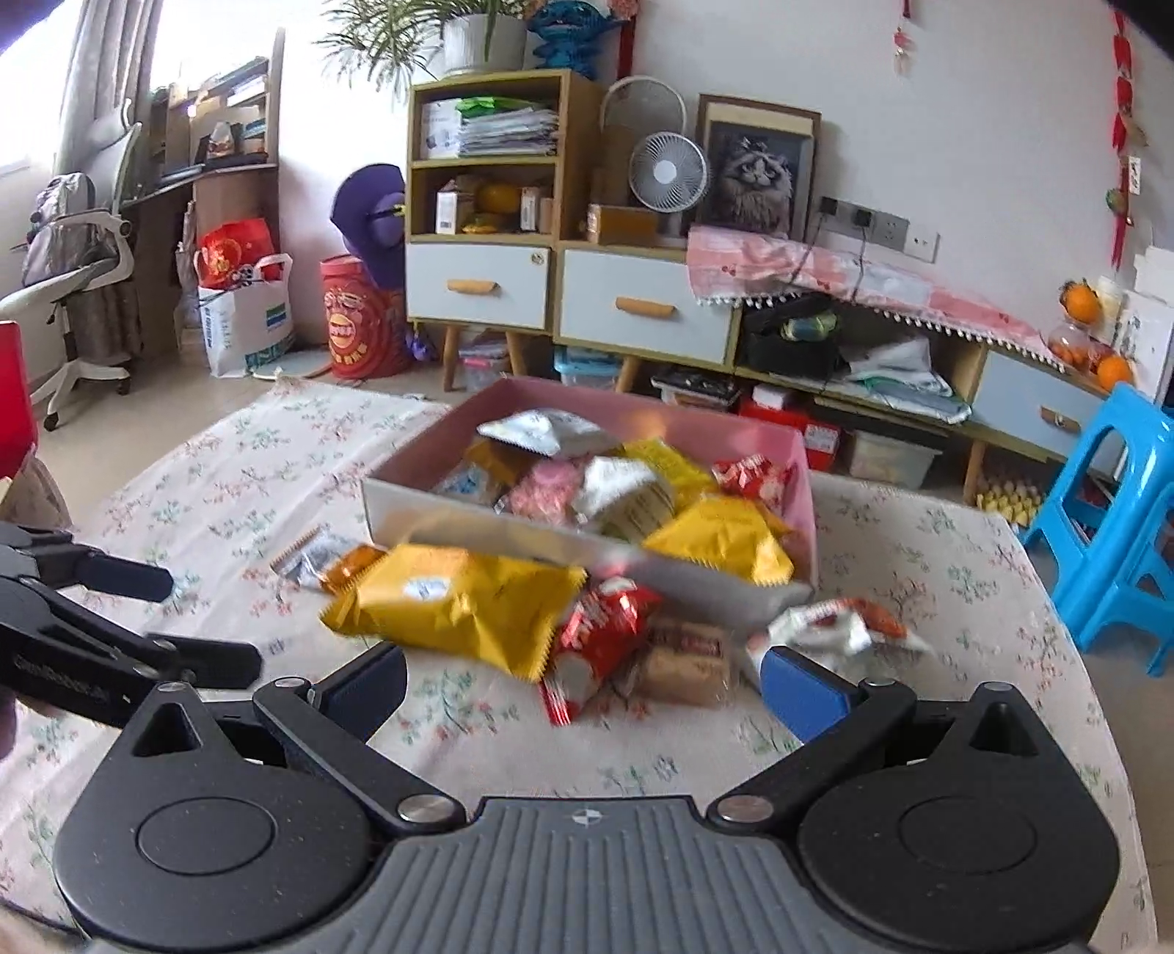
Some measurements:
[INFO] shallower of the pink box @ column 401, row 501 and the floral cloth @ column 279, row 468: The pink box
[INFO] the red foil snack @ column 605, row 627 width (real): 2.9 centimeters
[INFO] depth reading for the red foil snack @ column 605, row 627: 23.0 centimeters
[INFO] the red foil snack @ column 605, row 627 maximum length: 7.3 centimeters
